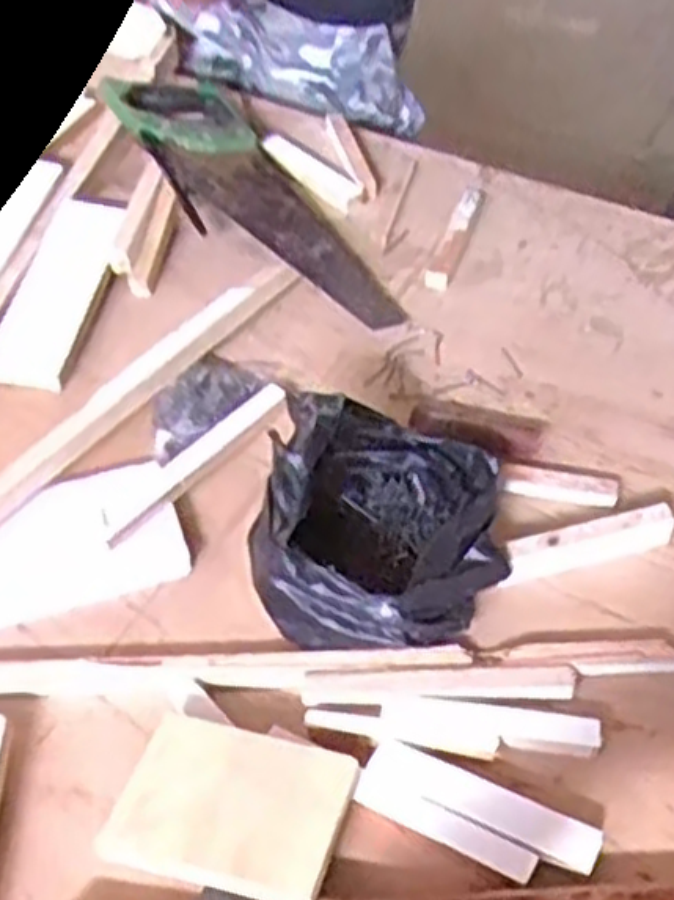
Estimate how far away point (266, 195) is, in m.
0.982
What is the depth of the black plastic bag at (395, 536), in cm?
73.2
